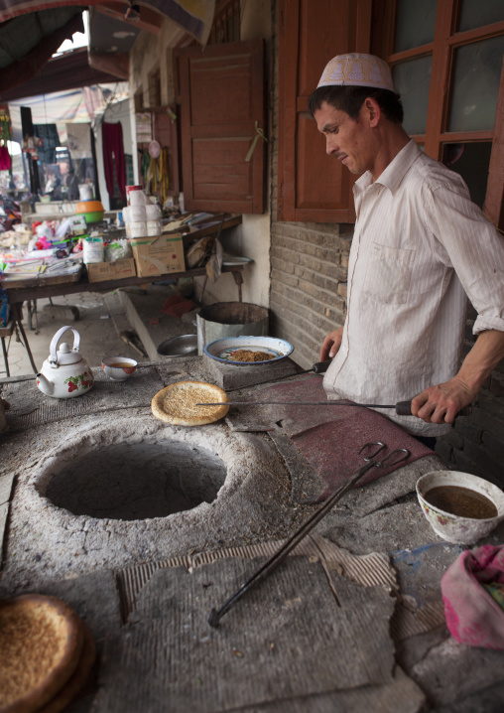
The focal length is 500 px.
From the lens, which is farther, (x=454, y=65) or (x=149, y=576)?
(x=454, y=65)

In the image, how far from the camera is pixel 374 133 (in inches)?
72.8

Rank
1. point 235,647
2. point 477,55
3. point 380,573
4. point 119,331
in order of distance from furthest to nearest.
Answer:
point 119,331
point 477,55
point 380,573
point 235,647

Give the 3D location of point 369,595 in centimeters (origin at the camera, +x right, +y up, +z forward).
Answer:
(32, -64, 134)

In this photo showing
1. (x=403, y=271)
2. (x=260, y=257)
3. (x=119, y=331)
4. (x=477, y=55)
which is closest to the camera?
(x=403, y=271)

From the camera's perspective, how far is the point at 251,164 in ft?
14.8

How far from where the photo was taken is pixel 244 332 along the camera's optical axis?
4250 mm

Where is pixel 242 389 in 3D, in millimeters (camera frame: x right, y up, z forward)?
(-49, -172, 2562)

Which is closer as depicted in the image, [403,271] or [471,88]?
[403,271]

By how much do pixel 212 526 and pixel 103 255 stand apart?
355 centimetres

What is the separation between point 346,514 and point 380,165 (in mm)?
1296

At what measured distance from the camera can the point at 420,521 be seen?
1.62 metres

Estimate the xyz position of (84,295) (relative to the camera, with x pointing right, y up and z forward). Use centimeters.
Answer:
(-319, 116, 945)

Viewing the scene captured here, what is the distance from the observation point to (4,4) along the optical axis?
125 inches

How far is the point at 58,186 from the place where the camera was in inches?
684

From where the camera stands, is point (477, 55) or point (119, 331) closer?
point (477, 55)

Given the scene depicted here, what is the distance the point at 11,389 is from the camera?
264 cm

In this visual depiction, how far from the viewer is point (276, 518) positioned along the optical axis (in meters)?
1.67

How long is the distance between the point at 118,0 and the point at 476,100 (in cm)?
293

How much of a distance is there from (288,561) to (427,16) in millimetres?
2680

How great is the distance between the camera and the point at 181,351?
496 cm

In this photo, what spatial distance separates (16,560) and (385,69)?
2120 mm

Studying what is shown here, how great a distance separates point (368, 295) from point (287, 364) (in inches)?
34.1
